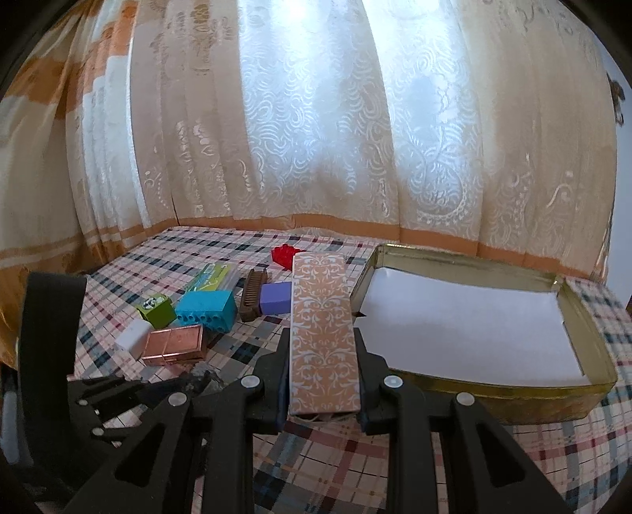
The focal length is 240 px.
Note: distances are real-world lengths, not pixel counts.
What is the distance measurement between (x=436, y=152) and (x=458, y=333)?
0.27 meters

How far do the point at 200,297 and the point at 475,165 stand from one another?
0.42 meters

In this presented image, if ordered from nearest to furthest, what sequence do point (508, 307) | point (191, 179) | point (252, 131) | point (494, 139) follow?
point (508, 307) → point (494, 139) → point (252, 131) → point (191, 179)

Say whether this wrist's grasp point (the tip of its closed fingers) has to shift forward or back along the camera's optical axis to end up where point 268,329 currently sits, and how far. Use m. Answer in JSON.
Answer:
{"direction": "forward", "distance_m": 0.125}

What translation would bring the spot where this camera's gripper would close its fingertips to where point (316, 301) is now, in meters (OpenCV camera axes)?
(-0.002, -0.024, -0.027)

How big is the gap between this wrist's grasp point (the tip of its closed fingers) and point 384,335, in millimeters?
118

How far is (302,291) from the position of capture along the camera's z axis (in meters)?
0.11

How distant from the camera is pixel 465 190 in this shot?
1.048 feet

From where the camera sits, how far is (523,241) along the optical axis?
1.028 ft

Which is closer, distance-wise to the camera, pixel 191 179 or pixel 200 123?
pixel 200 123

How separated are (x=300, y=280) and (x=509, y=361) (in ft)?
0.73

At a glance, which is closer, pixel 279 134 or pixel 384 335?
pixel 384 335

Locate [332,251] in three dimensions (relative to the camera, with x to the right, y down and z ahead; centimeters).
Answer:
(2.3, -3.6, 41.1)

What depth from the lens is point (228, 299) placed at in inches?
9.98

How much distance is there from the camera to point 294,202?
0.48 m

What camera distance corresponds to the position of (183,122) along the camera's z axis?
433 millimetres

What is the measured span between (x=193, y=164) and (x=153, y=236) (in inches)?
9.88

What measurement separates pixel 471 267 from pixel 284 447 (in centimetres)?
29.2

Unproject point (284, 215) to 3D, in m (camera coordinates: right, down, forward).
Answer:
(-0.072, -0.118, 0.487)

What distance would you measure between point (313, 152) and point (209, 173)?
256 mm

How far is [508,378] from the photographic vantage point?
158 millimetres

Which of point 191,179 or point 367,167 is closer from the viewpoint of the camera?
point 367,167

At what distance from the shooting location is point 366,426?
0.217ft

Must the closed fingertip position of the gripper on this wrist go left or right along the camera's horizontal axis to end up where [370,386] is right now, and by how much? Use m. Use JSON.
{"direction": "right", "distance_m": 0.017}

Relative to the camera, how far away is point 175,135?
0.46 m

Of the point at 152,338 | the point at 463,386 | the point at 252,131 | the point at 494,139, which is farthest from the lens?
the point at 252,131

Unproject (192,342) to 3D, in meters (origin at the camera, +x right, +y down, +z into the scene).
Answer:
(-0.126, 0.070, 0.212)
